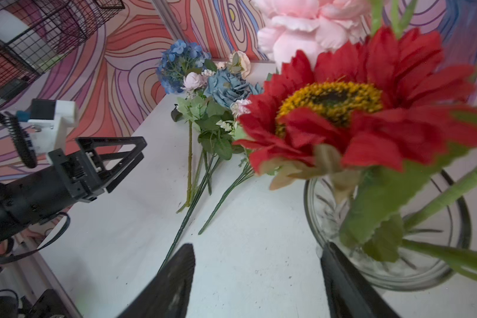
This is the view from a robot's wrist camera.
Of the red flower and the pink bloom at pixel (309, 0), the object closer to the gripper's fingertips is the red flower.
With the pink bloom as the reference, the vase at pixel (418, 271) lies to the right in the picture.
Vertical direction in the photo, the vase to the red flower: up.
